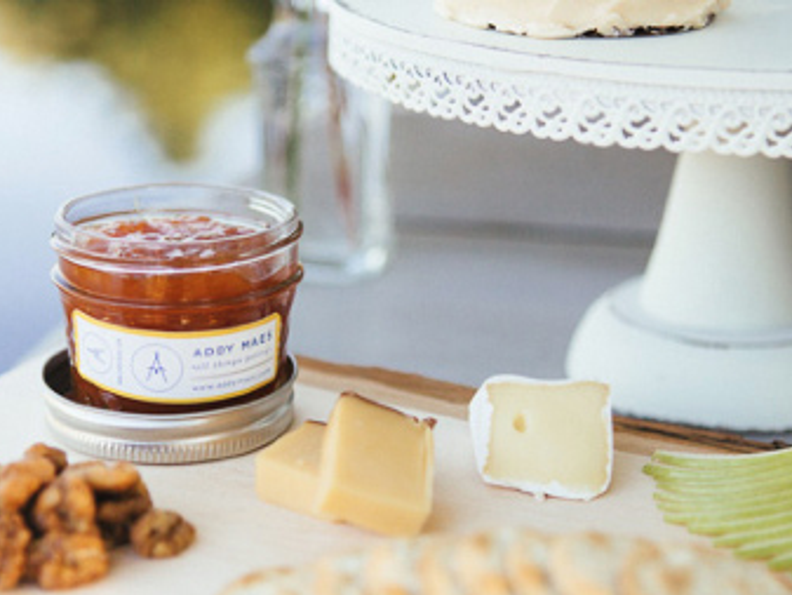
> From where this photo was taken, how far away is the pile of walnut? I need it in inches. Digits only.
21.7
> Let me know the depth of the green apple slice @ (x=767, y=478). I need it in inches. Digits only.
23.2
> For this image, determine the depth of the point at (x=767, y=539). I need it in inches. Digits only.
22.1
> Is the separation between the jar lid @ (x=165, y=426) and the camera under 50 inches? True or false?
true
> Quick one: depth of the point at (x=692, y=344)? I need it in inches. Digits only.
27.3
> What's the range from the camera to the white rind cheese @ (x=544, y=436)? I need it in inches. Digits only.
23.4
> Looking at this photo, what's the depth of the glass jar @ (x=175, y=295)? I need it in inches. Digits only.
23.5
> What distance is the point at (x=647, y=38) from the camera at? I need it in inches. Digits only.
24.7
